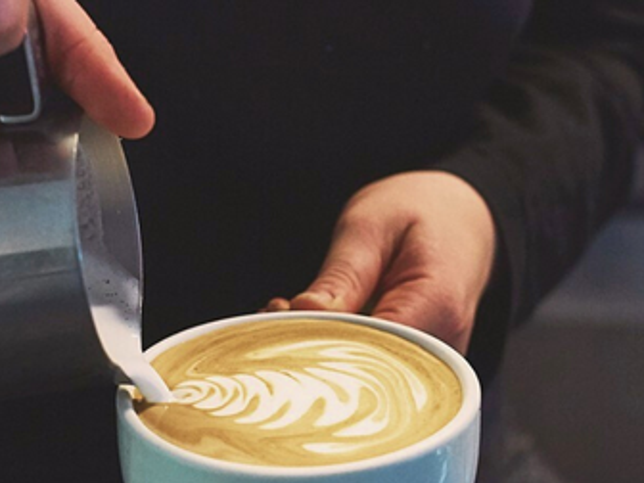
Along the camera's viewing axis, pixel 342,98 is 25.5in out.
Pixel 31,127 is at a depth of 19.0in.
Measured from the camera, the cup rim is 16.4in away.
